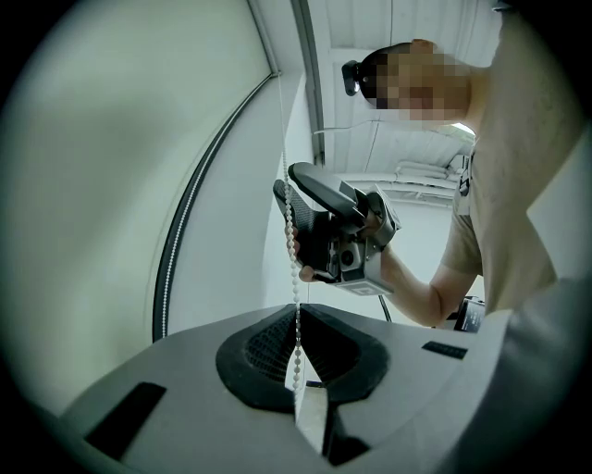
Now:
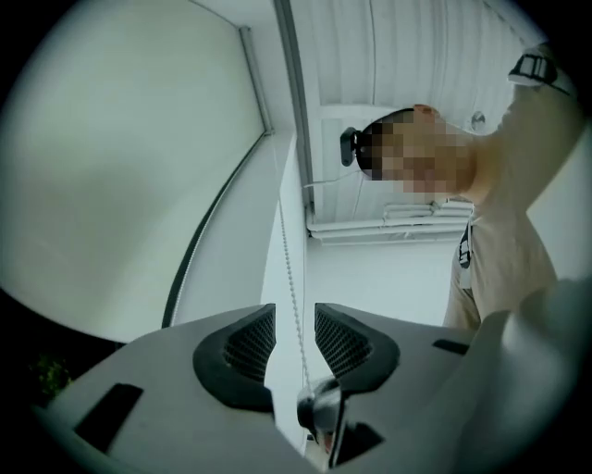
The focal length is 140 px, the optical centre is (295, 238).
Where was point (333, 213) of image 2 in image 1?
[344, 163]
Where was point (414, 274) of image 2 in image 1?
[421, 236]
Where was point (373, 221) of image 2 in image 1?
[385, 175]
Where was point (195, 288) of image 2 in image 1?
[205, 206]
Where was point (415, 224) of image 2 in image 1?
[428, 185]
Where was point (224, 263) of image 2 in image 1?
[232, 181]
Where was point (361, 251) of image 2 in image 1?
hidden
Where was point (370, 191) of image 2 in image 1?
[384, 144]
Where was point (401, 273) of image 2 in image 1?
[408, 233]
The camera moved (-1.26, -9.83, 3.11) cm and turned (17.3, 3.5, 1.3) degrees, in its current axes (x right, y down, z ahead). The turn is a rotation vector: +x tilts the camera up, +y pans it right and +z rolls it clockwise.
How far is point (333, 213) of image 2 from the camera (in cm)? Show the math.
Match in image 1: (344, 163)
Lens distortion: too large to triangulate
Depth by eye ≈ 206.0 cm
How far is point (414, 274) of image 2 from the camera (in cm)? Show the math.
Match in image 1: (421, 236)
Lens distortion: too large to triangulate
Depth by eye ≈ 165.3 cm
